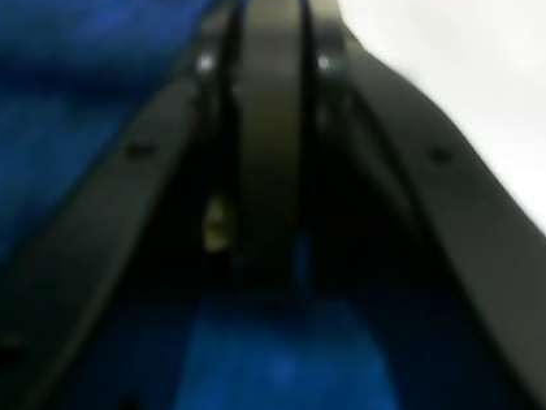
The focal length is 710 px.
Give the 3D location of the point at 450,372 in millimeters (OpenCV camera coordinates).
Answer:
(17, 16, 71)

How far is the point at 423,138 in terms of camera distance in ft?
0.276

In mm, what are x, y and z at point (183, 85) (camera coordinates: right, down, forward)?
(-12, -16, 93)

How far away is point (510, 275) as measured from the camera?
0.216ft

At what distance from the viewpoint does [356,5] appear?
11.7cm

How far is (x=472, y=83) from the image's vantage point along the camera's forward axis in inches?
4.83

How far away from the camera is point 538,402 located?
54 millimetres

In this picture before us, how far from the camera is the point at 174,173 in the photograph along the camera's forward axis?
0.267 feet

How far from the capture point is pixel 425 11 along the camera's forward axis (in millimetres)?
118

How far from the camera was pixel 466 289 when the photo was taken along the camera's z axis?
0.211 feet

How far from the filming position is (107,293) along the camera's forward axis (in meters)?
0.065

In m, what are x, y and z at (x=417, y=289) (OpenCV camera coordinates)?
(0.015, 0.008, 0.076)
